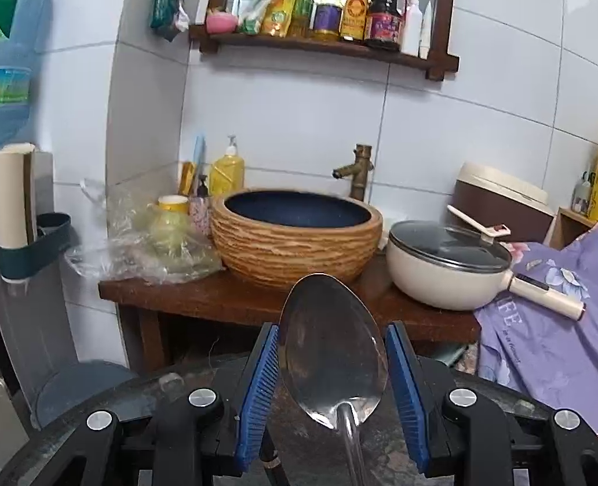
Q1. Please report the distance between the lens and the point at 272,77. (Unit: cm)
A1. About 94.0 centimetres.

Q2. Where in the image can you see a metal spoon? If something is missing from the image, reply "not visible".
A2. 330,359

